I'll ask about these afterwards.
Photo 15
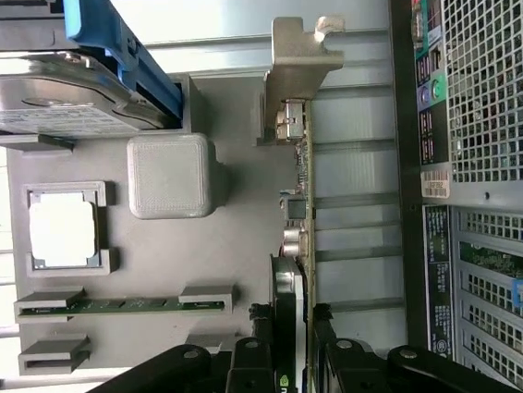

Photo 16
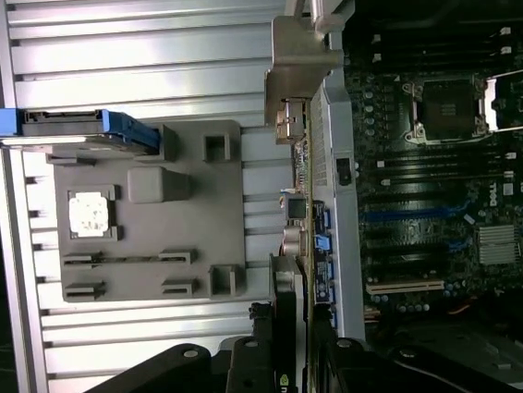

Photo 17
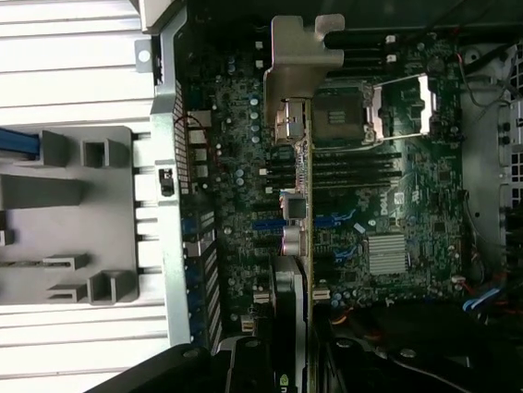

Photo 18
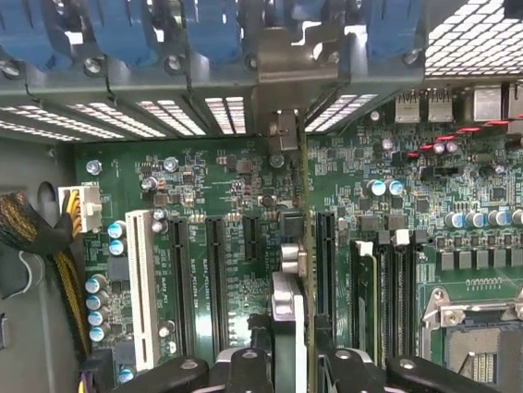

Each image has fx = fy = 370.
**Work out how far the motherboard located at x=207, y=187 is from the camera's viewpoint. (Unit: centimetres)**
20.4

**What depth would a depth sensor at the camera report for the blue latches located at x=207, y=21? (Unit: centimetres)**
8.1

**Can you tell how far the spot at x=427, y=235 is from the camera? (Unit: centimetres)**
20.8

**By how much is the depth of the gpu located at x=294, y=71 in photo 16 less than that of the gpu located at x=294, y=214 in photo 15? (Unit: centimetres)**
2.7

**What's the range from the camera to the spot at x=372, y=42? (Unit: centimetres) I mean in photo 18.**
8.8

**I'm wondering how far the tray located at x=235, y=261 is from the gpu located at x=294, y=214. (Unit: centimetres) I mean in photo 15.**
12.3

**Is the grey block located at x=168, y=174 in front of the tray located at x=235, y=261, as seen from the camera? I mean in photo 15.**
yes

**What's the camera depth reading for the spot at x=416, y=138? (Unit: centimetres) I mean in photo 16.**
41.1

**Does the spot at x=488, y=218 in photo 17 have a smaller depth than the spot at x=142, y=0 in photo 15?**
no

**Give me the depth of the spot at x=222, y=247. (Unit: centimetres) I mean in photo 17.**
41.7

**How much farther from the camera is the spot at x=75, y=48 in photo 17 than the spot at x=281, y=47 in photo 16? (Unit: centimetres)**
31.0

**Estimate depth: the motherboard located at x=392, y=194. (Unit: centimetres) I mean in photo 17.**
41.4

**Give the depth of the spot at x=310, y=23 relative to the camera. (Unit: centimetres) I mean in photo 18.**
9.2

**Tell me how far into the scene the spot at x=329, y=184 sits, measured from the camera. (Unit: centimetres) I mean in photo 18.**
20.6

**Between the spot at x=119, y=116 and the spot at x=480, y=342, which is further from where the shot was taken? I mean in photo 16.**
spot at x=480, y=342

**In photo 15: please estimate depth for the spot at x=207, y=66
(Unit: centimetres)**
27.1

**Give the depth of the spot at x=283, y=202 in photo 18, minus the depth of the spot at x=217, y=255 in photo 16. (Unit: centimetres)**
-22.7

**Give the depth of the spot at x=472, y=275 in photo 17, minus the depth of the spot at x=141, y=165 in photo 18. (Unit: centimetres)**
21.4

